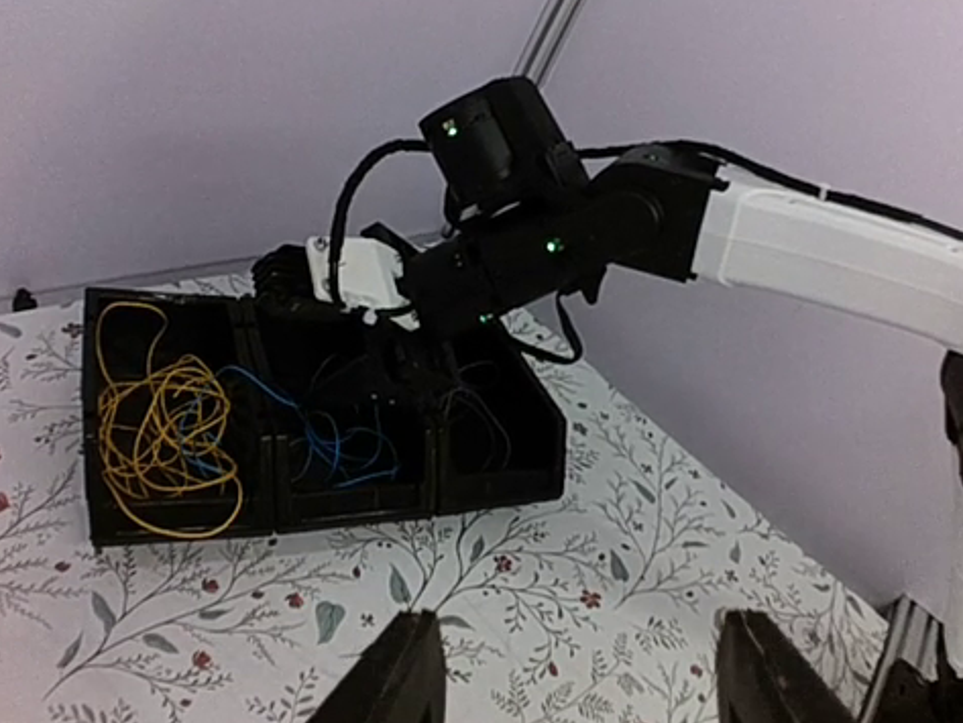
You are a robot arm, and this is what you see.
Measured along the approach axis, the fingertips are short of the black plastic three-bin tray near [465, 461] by 354 mm.
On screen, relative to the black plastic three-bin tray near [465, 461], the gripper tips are lower.
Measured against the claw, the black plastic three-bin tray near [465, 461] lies left.
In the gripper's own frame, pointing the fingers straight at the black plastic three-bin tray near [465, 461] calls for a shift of 90 mm left and 258 mm down.
